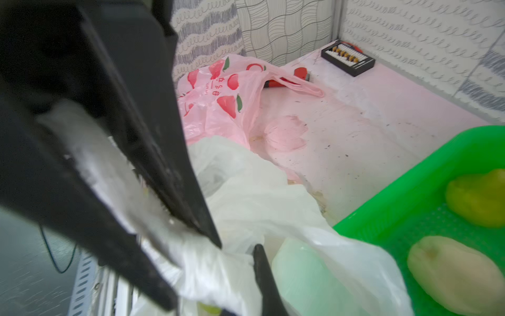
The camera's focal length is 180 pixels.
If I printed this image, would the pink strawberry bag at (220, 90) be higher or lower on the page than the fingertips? Higher
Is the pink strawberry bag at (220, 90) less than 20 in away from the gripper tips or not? Yes
